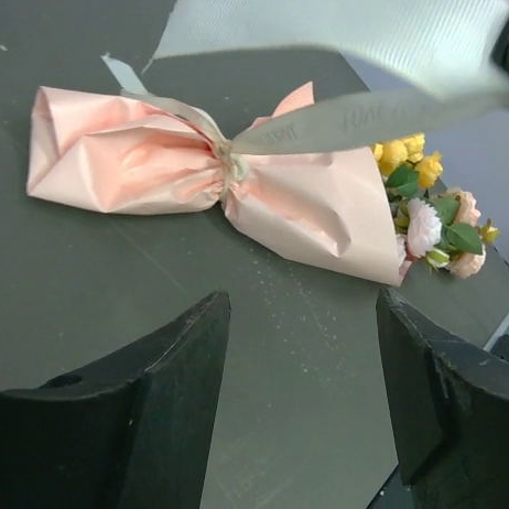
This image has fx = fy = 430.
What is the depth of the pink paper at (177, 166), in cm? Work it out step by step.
True size ≈ 35.1 cm
Edges: (32, 131), (391, 219)
Apparent size = sqrt((391 - 32)^2 + (219 - 131)^2) = 370 px
Depth = focal length * true size / apparent size = 430 * 35.1 / 370 = 40.8 cm
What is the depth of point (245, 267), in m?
0.463
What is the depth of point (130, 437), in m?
0.067
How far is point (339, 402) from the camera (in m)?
0.440
